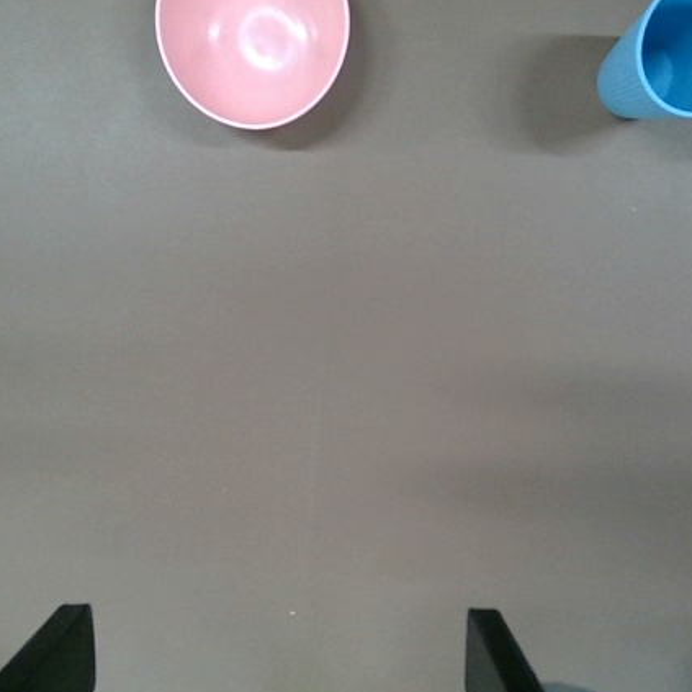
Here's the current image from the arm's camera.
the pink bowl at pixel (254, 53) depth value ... 476 mm.
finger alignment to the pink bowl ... Left: 42 mm, up: 278 mm.
